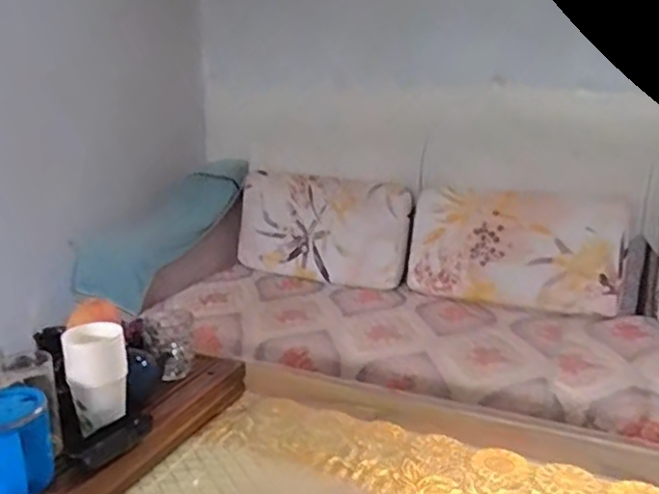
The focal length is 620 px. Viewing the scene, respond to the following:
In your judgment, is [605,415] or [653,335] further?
[653,335]

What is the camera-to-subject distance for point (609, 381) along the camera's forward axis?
1296 mm

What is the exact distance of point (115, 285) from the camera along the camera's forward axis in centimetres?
166.9

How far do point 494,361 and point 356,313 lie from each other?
44.1 centimetres

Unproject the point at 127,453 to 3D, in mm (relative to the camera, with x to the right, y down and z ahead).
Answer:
(-252, 258, 772)

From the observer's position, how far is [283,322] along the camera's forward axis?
5.255ft

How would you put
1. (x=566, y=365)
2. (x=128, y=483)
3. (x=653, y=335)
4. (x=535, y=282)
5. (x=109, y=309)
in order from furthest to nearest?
(x=535, y=282)
(x=653, y=335)
(x=566, y=365)
(x=109, y=309)
(x=128, y=483)

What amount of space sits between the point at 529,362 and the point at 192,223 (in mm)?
1033

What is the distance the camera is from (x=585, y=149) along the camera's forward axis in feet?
5.72

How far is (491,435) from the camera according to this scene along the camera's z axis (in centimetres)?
95.6

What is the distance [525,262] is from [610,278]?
0.703 feet

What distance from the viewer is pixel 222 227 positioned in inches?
76.20

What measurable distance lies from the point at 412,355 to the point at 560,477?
0.64 metres

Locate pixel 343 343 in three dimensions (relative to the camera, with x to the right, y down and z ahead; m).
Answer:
(0.032, 0.226, 1.457)

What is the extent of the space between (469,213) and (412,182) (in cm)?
20.1

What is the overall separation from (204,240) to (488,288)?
0.84 m

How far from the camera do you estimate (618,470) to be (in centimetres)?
85.4

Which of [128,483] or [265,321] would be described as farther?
[265,321]

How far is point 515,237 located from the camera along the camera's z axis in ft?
5.55

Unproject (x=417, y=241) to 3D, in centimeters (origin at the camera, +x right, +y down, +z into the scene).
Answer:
(25.8, -1.6, 182.1)

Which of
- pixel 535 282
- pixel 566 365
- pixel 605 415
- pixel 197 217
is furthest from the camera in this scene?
pixel 197 217

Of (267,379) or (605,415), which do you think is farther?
(605,415)

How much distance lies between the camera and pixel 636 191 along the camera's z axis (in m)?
1.68
